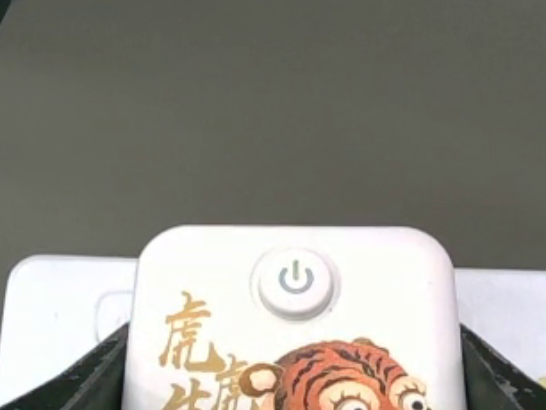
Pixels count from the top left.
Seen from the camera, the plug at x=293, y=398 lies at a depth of 110 millimetres.
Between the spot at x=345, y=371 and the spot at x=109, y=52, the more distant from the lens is the spot at x=109, y=52.
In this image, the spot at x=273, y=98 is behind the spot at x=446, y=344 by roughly 132 millimetres.
